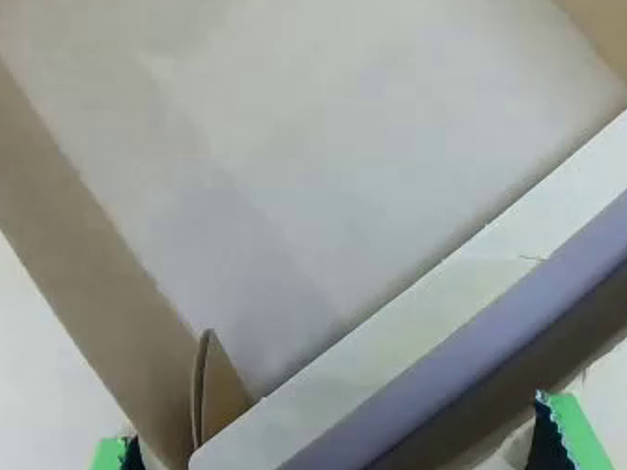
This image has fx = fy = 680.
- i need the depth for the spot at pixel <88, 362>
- I'd say 15.9 centimetres.
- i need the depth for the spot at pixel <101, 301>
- I'd say 19.1 centimetres.
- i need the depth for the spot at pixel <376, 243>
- I'd say 23.9 centimetres.
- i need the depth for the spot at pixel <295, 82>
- I'd say 24.7 centimetres.
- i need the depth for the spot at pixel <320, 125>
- I'd say 24.5 centimetres.
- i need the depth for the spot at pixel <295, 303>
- I'd say 24.0 centimetres.
